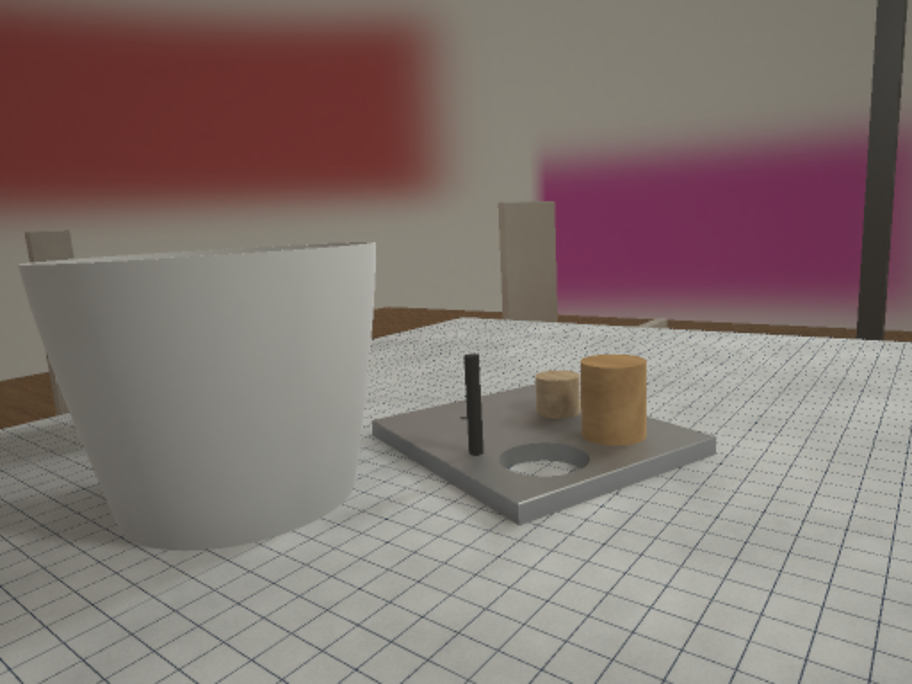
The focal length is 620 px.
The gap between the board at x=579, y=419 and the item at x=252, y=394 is 2.8 centimeters.
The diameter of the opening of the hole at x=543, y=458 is 4.2 centimeters.
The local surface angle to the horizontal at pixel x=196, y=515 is 78°.
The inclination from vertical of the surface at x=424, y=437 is 89°.
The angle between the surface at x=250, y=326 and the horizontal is 82°.
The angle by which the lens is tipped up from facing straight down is 80°.
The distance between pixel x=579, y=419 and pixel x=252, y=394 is 18.5 centimeters.
